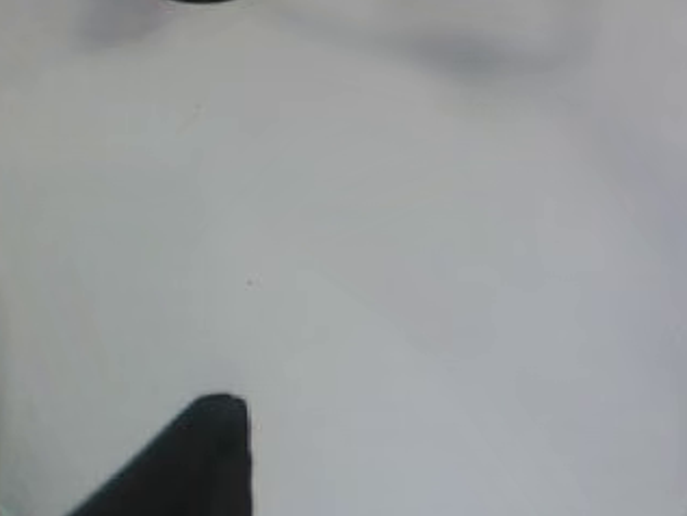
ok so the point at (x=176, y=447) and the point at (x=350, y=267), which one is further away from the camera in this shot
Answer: I'd go with the point at (x=350, y=267).
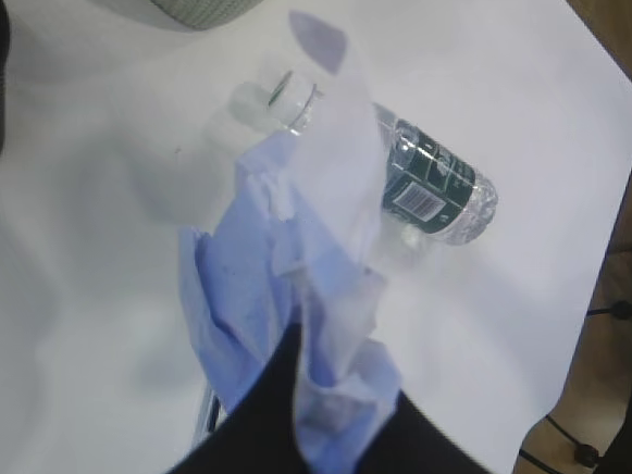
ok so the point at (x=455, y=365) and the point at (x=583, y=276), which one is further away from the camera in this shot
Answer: I'd go with the point at (x=583, y=276).
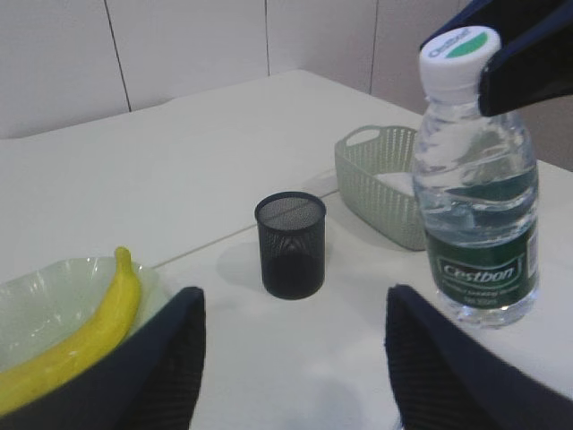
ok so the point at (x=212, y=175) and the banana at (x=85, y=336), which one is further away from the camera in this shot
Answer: I'd go with the point at (x=212, y=175).
